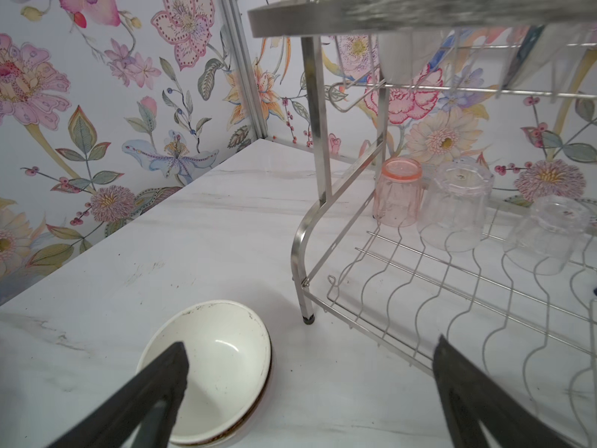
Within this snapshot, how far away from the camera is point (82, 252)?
0.590m

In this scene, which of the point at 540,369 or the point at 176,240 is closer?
the point at 540,369

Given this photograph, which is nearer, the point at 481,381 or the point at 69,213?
the point at 481,381

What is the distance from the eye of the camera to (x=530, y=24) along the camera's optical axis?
76mm

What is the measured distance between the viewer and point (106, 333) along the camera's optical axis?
1.300 feet

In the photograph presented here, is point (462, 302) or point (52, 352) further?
point (52, 352)

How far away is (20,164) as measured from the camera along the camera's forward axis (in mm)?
471

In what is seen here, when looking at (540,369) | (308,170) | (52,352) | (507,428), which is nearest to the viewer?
(507,428)

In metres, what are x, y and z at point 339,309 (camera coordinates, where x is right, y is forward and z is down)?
(0.059, 0.363, 0.114)

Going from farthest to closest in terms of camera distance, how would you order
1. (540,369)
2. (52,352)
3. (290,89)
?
(290,89), (52,352), (540,369)

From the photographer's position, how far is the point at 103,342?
38.8 centimetres

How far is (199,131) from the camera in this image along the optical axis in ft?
2.285

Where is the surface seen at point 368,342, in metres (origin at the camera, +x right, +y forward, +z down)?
(0.091, 0.326, 0.142)

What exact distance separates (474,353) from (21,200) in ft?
2.545

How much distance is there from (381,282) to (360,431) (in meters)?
0.175

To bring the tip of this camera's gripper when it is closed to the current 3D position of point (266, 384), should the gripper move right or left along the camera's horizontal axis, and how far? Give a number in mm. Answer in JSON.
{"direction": "left", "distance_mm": 31}

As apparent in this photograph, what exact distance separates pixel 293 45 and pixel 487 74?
420 mm

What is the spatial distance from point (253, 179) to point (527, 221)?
527 mm

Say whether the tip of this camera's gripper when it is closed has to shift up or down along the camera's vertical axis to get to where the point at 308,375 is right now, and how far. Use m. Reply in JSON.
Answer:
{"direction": "down", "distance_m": 0.126}

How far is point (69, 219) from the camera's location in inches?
21.75

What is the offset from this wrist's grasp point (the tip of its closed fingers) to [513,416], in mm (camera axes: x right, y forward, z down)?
(49, -36, -3)

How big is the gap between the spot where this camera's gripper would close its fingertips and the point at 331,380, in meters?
0.246

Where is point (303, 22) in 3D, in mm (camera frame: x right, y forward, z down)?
(3, 120, -94)

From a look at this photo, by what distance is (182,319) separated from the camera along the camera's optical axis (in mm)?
278

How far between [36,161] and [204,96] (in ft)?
1.214

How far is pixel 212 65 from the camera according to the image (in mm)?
657

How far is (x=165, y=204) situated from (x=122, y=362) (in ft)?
1.126
